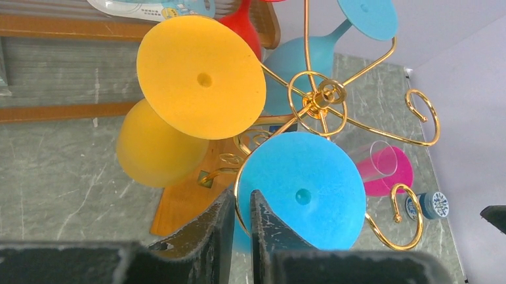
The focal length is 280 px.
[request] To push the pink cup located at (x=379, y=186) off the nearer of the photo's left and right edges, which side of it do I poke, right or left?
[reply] left
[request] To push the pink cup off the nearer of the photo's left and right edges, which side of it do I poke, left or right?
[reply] left
